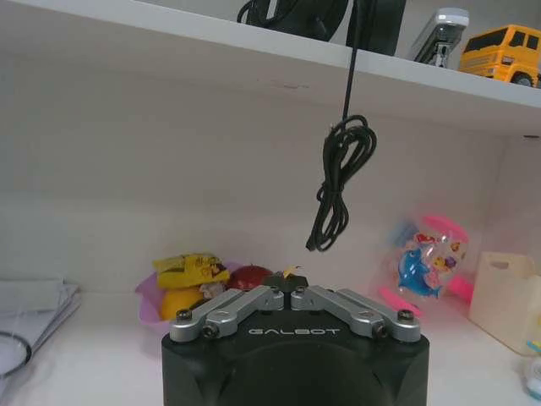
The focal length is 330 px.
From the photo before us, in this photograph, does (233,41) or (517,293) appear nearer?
(233,41)

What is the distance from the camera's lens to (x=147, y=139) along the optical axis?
0.482 metres

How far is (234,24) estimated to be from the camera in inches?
10.22

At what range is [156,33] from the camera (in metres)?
0.256

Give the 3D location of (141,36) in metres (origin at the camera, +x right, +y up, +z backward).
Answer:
(-0.103, 0.138, -0.269)

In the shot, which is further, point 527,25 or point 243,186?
point 527,25

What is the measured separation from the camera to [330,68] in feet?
0.969

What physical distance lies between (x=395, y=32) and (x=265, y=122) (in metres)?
0.236

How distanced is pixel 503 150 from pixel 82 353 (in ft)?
2.466

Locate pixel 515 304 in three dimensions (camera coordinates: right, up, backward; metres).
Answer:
(0.366, -0.147, -0.483)

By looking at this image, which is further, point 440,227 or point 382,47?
point 440,227

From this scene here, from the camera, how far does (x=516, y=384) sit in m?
0.412

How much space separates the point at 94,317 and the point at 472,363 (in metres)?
0.516

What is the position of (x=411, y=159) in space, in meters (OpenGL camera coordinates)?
(0.255, 0.081, -0.582)

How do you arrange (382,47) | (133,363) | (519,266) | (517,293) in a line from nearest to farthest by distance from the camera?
(382,47) → (133,363) → (517,293) → (519,266)

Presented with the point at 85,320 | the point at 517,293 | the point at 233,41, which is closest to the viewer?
the point at 233,41

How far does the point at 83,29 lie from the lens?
0.880 feet

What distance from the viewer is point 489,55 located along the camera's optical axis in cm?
40.4

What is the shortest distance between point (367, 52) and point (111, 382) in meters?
0.404

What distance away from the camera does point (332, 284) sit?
0.608 m

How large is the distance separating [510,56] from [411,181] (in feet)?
0.793

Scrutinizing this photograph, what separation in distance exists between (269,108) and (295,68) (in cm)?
19.8

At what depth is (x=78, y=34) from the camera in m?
0.285
